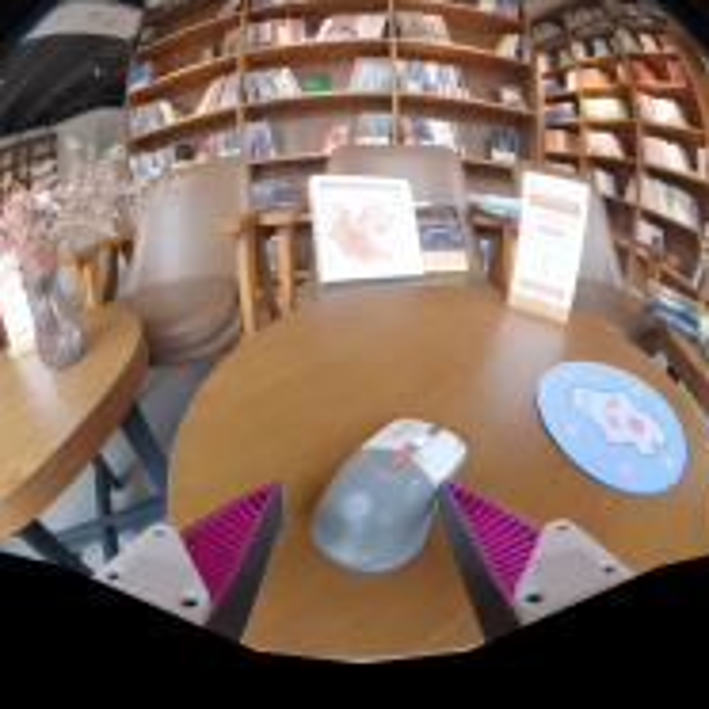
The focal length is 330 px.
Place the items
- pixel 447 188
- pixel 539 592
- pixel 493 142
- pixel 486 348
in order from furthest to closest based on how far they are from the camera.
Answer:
1. pixel 493 142
2. pixel 447 188
3. pixel 486 348
4. pixel 539 592

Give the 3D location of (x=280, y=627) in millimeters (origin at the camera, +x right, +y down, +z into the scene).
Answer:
(-42, 148, 132)

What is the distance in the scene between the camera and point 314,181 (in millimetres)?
763

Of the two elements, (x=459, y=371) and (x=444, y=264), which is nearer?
(x=459, y=371)

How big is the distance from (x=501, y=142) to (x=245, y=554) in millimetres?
2217

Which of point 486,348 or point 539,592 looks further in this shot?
point 486,348

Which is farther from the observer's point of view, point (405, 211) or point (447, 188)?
point (447, 188)

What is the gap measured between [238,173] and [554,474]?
114.6cm

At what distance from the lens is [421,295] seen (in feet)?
1.695

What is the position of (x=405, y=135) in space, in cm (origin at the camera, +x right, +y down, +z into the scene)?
(27.2, -119.7, 151.7)

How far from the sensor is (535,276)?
17.77 inches

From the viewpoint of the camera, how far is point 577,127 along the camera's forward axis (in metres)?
2.039

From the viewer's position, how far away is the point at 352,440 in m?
0.260

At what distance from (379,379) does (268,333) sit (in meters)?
0.169

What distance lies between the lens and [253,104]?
140.3 centimetres

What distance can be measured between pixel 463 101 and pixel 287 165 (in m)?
1.130

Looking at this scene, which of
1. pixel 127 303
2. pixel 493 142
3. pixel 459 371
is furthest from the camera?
pixel 493 142

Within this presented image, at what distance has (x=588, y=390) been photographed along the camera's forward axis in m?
0.295

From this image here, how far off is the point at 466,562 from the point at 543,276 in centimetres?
46.7

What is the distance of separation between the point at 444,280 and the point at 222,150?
160.7 cm

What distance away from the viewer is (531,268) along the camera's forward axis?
451mm

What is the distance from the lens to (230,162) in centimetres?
93.9

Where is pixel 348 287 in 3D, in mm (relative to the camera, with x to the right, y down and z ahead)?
(-14, -160, 792)
